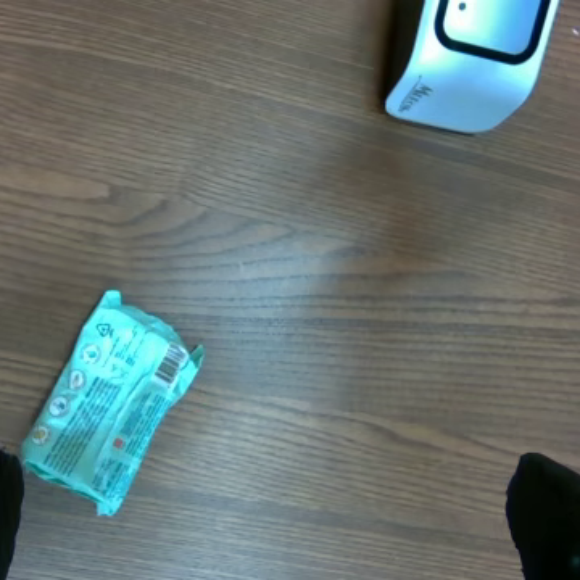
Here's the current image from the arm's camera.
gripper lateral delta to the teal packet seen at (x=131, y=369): left: 8.2 cm
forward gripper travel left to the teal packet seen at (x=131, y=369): 20.7 cm
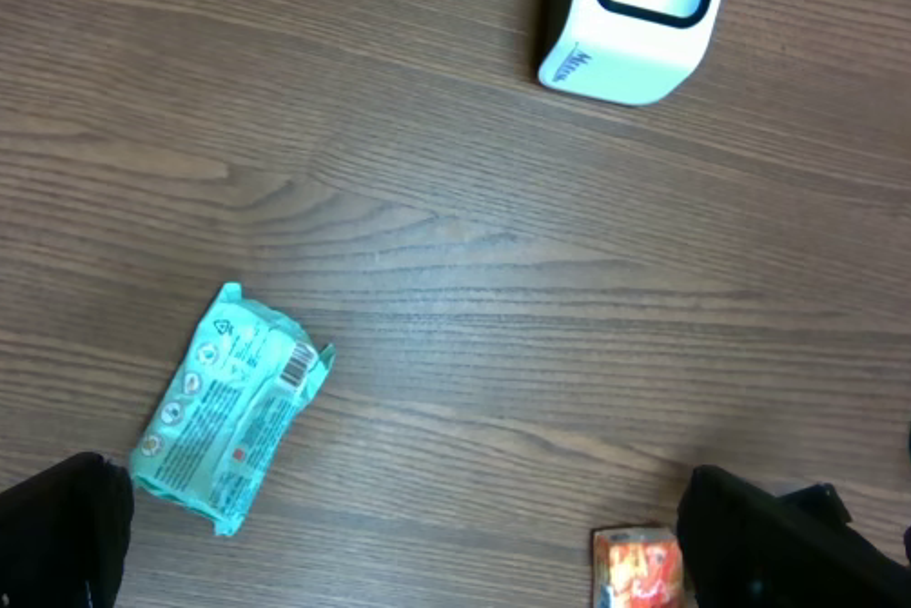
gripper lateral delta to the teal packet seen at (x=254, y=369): left: 8.1 cm
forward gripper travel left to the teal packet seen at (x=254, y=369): 20.7 cm
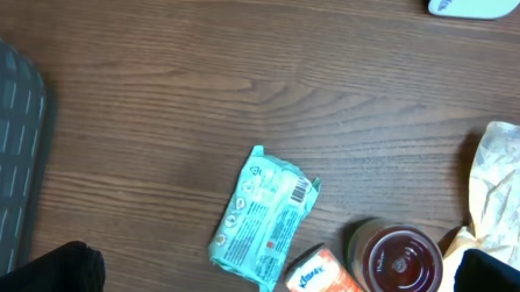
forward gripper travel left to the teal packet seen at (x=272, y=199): 22.9 cm
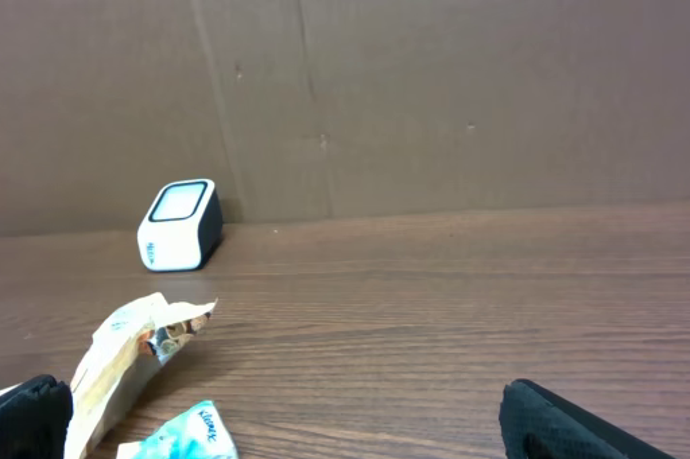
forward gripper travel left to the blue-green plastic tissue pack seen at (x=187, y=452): 12.8 cm
